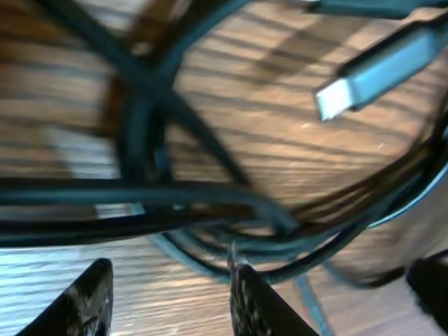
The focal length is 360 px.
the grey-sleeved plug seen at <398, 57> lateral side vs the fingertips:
right
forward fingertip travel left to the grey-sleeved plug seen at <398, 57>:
29 millimeters
